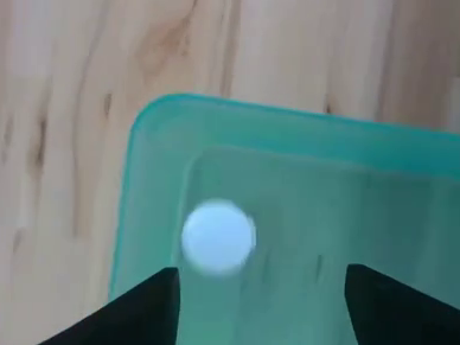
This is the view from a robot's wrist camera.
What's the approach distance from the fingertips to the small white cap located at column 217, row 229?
1.3 inches
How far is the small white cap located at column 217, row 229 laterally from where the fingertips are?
0.5 inches to the left
